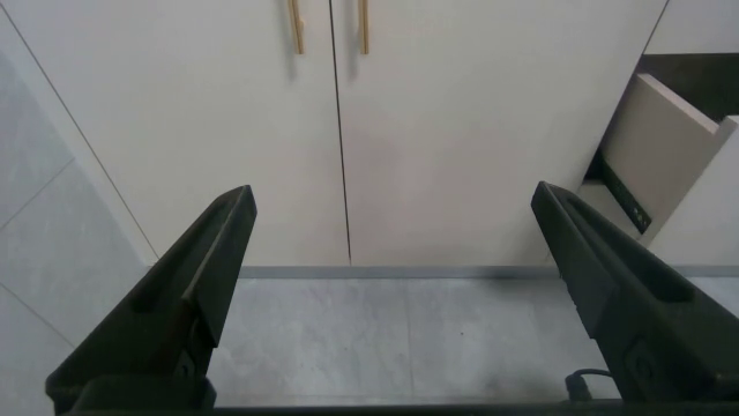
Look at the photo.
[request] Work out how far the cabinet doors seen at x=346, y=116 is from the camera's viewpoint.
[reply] About 544mm.
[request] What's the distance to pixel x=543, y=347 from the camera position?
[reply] About 752mm.
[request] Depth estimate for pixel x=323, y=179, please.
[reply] About 626mm.
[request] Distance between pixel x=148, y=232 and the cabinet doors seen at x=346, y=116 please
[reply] About 468mm.
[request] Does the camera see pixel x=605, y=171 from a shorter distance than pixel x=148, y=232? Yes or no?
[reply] Yes.
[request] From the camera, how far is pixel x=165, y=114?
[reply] About 547mm.
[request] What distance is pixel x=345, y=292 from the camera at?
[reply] About 850mm.
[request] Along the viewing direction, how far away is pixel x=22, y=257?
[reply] About 524mm.
